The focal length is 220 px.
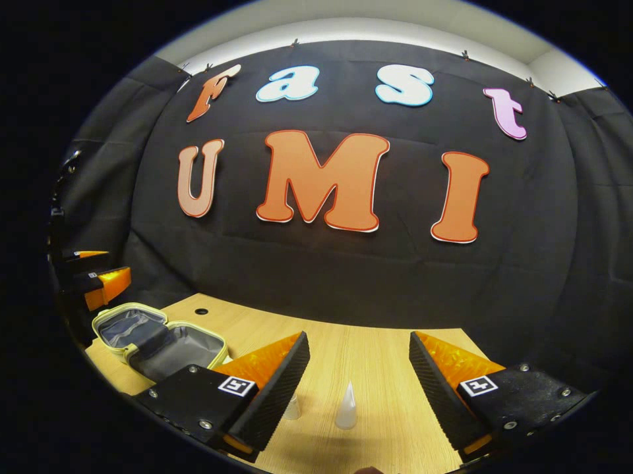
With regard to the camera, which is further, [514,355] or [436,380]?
[514,355]

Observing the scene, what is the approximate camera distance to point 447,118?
45.4cm

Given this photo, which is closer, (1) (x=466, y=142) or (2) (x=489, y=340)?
(1) (x=466, y=142)

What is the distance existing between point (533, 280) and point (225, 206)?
3.772 feet

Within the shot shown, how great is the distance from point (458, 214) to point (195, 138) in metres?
0.963

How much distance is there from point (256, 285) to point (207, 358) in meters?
0.343

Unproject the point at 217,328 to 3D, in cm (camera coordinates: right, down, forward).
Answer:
(-33.9, 32.7, 58.0)

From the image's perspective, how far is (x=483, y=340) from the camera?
0.545 m

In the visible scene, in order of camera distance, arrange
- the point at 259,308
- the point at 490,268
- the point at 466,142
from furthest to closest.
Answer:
the point at 259,308
the point at 490,268
the point at 466,142

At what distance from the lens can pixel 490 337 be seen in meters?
0.534

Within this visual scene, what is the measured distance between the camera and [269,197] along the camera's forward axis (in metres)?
0.610

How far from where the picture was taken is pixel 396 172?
0.522m

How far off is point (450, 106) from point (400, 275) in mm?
643

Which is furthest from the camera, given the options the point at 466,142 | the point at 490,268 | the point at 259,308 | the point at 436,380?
the point at 259,308

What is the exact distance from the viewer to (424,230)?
0.535 m

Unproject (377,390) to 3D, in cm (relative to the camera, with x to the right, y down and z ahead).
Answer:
(11.7, 39.9, 34.8)

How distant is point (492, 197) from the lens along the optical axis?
466mm

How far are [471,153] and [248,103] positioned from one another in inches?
30.01

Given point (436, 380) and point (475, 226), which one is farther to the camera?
point (475, 226)

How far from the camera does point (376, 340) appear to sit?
57.0 cm

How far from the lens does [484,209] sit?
480 mm

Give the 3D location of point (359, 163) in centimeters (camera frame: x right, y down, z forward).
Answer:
(11.0, -22.8, 53.5)

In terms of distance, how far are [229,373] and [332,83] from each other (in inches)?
30.56
